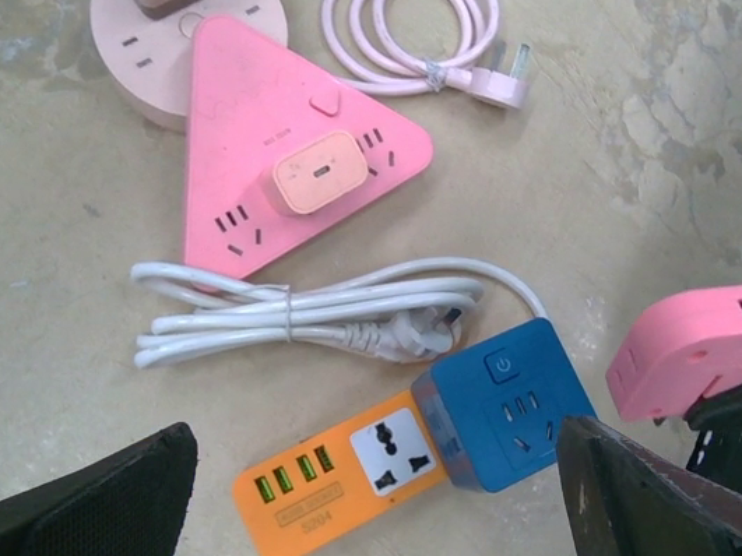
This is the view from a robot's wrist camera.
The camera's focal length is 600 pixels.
claw tip to the orange power strip located at (336, 479) distance	0.154 metres
closer to TCP (the pink triangular strip located at (250, 157)/the small pink charger located at (319, 173))	The small pink charger
the round pink strip located at (130, 50) lateral side	Left
